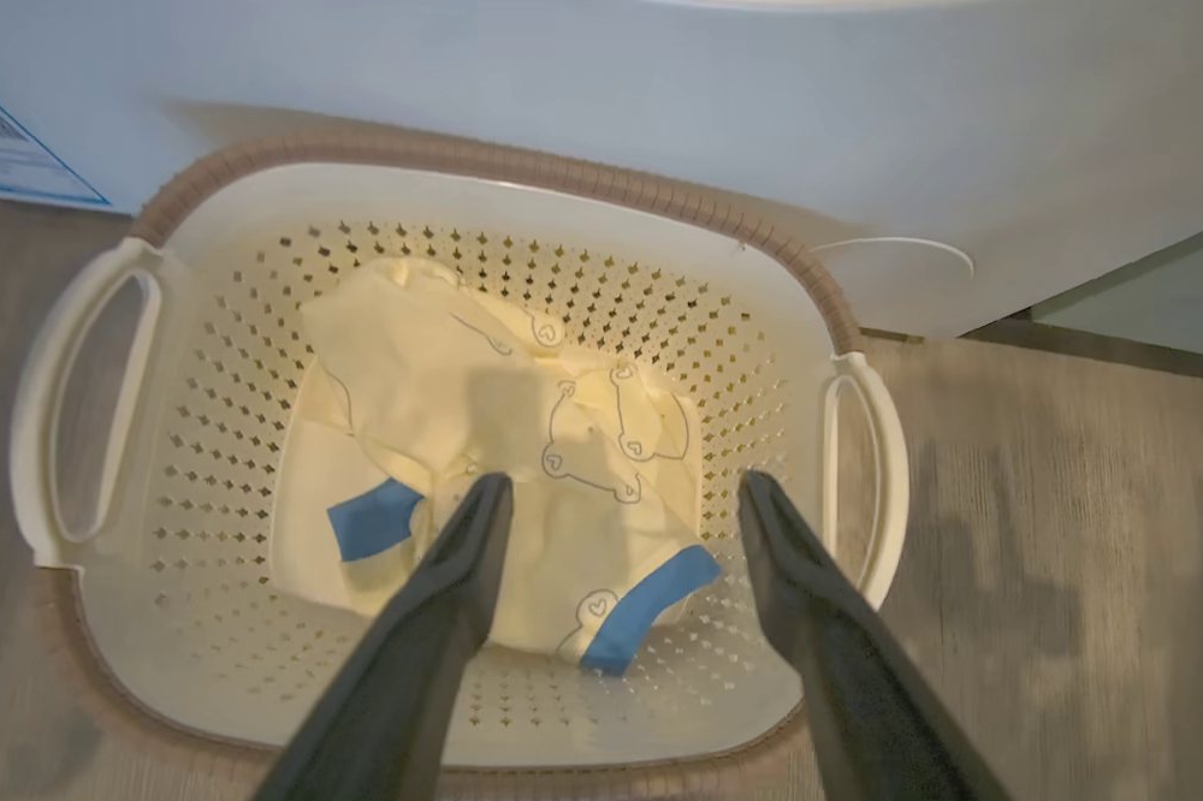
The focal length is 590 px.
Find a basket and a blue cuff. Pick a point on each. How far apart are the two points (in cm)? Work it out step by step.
Basket: at (487, 162), depth ≈ 23.9 cm
Blue cuff: at (644, 609), depth ≈ 30.1 cm
Offset in the image plane ≈ 21.4 cm
Depth offset = 30.1 - 23.9 = 6.2 cm
Distance = sqrt(offset in the image plane^2 + depth offset^2) = sqrt(21.4^2 + 6.2^2) = 22.3 cm
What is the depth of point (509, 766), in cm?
20.6
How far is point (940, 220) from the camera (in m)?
0.26
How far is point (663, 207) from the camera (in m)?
0.25
